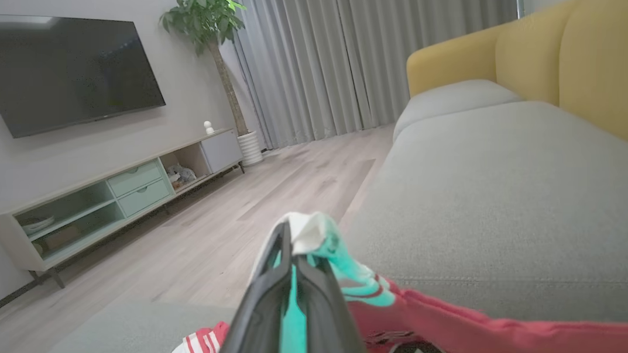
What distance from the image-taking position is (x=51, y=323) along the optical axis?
114.3 cm

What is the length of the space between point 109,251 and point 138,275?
0.680 metres

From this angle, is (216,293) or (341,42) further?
(341,42)

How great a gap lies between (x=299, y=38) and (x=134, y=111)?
2029 millimetres

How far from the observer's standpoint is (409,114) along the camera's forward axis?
1.720 m

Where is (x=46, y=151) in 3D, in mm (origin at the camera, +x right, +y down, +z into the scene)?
(-1766, -174, 1766)

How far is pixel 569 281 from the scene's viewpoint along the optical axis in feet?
1.101

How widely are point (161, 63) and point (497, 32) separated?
8.940 feet

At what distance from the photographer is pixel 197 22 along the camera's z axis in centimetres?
287.3

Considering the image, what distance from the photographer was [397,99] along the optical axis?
3329 mm

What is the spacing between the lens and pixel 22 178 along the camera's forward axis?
1.623 m

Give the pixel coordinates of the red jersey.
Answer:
[502, 348]

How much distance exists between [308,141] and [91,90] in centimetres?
239.4

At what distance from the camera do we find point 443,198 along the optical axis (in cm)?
53.7

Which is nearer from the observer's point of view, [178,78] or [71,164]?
[71,164]

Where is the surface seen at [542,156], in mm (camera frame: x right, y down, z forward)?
(450, -38, 597)

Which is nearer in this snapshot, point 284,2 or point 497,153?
point 497,153

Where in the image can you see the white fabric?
(321, 235)

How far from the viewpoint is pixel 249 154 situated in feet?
10.741
